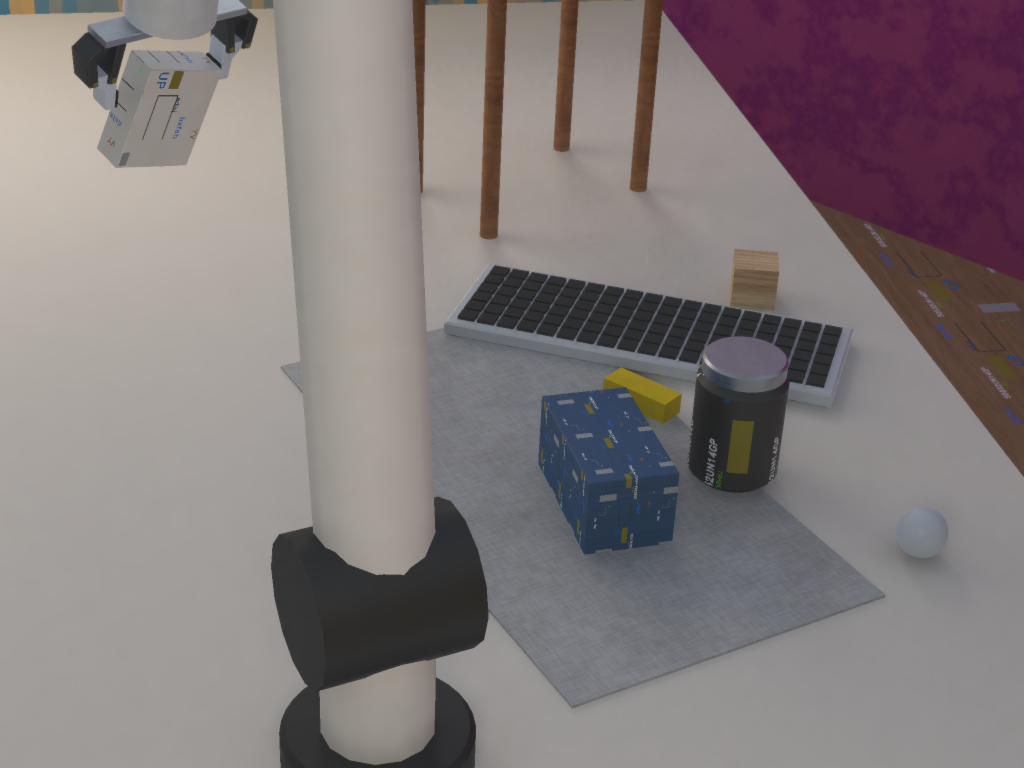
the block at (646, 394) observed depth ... 1.5 meters
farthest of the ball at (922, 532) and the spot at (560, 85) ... the spot at (560, 85)
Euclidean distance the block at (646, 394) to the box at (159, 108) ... 0.5 meters
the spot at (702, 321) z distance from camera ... 1.6 meters
